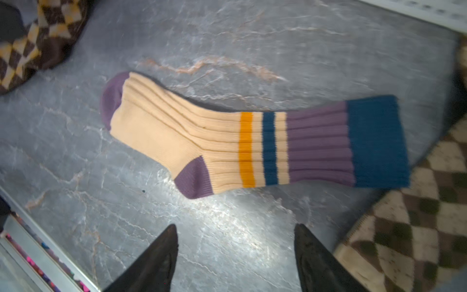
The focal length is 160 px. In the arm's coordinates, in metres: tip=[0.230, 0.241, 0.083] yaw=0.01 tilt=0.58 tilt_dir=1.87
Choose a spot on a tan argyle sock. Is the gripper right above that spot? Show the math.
Tan argyle sock: at (402, 250)
Where the gripper would land: (248, 202)
Offset right in the picture ≈ 0.126 m
Offset up in the picture ≈ -0.028 m
Picture right, in the arm's axes = (cos(yaw), sin(yaw)) = (cos(0.01), sin(0.01)) = (1.000, 0.010)
Picture up, in the arm's axes = (-sin(yaw), cos(yaw)) = (-0.010, 1.000)
Move = offset right × picture right + offset up × picture up = 0.126 × (1.000, 0.010) + (-0.028) × (-0.010, 1.000) = (0.126, -0.027) m
Goal = tip + move = (0.230, 0.241) + (0.126, -0.027) = (0.356, 0.214) m
Length of the move = √(0.126² + (-0.027)²) = 0.129 m
Lined up (within 0.02 m)? 0.129 ≥ 0.02, so no
